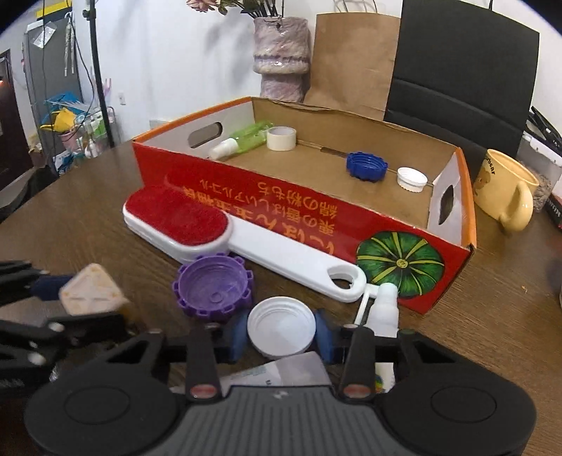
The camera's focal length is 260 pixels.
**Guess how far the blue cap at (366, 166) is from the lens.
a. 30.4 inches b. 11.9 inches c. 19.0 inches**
b.

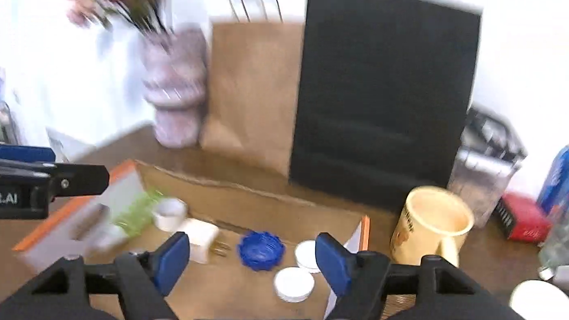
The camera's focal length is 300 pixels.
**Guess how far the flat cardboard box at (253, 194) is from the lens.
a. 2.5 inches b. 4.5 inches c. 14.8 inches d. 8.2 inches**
c.

